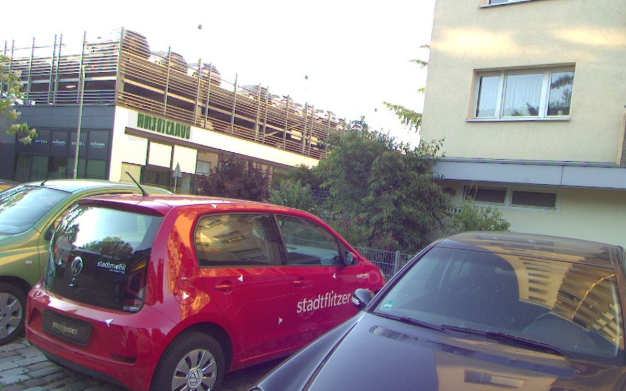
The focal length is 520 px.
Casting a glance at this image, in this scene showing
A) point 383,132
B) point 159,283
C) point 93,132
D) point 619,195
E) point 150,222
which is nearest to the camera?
point 159,283

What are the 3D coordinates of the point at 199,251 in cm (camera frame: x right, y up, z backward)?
(-77, -37, -356)

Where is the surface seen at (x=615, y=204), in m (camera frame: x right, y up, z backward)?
(6.58, -0.18, -10.82)

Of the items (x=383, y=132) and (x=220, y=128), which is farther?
(x=220, y=128)

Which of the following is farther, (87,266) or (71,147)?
(71,147)

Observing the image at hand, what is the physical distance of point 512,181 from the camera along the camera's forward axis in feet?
37.7

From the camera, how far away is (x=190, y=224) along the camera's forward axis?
366 centimetres

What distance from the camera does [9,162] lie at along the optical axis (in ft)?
112

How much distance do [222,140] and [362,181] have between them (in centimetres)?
2206

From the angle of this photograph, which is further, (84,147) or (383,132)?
(84,147)

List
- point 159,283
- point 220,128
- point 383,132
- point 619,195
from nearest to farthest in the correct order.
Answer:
point 159,283 < point 619,195 < point 383,132 < point 220,128

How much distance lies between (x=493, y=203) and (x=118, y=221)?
10592 mm

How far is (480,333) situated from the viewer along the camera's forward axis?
381 cm

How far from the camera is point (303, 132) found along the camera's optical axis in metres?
41.0

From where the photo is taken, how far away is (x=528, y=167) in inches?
445

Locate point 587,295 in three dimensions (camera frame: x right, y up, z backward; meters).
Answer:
(1.85, -0.65, -3.32)

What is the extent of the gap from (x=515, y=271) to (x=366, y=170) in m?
9.92

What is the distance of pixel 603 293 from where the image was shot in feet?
10.8

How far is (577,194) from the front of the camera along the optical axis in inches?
445

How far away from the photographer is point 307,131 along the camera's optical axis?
4125 cm

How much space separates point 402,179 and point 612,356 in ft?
29.7

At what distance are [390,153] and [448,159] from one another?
6.16 ft

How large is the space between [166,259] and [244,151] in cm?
3294
